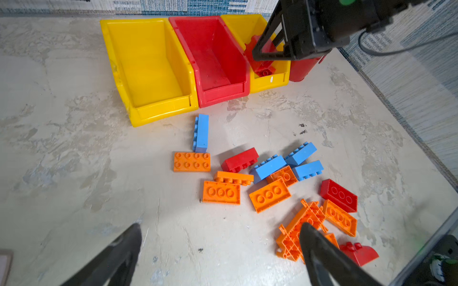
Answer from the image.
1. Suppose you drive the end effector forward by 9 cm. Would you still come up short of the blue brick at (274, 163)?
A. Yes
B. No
A
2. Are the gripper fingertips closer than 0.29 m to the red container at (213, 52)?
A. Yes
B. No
B
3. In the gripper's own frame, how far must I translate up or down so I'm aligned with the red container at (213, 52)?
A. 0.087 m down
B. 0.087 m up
B
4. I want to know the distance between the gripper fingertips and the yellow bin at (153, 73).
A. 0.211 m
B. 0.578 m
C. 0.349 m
C
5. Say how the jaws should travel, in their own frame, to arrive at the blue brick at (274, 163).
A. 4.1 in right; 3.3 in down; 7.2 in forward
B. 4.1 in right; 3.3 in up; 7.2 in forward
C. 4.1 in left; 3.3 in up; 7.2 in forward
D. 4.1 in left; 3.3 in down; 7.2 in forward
A
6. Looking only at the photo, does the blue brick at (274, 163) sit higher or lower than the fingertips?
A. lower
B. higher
B
